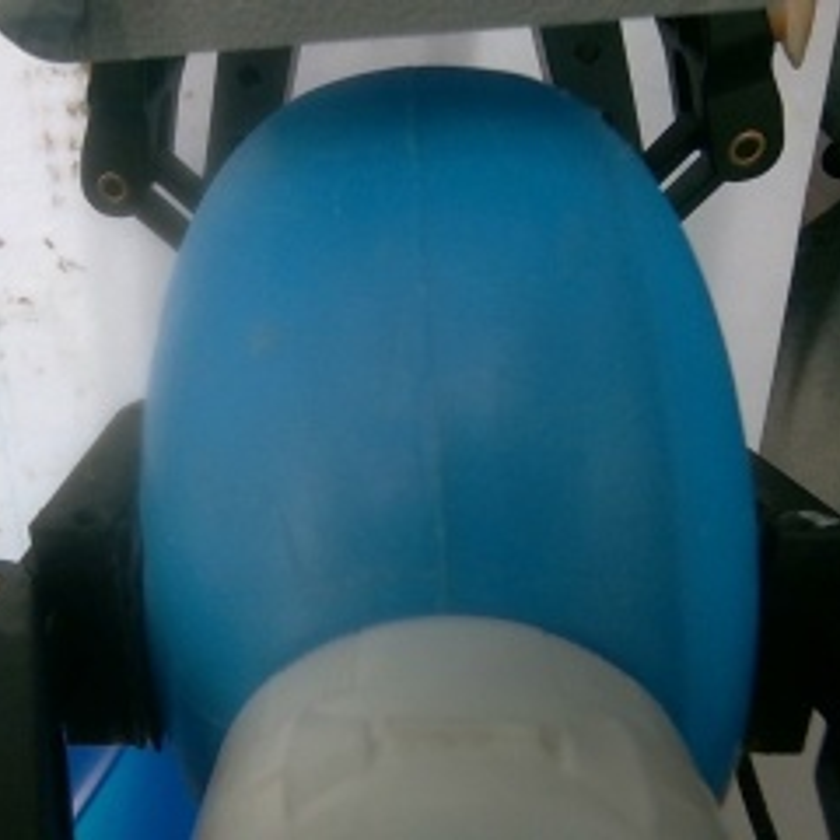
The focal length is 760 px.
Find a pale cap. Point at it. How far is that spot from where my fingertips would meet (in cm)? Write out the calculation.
Where the fingertips would meet: pixel (398, 471), depth ≈ 11.4 cm
Pale cap: pixel (467, 750), depth ≈ 4.8 cm
Forward = object depth - fingertip depth = 4.8 - 11.4 = -6.6 cm
Right of the fingertips ≈ -0.1 cm
Down from the fingertips ≈ 1.3 cm
Straight-line distance = √(forward² + right² + down²) = √((-6.6)² + (-0.1)² + 1.3²) = 6.7 cm
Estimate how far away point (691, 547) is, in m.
0.066
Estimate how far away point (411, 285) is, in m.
0.066
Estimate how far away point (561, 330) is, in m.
0.065
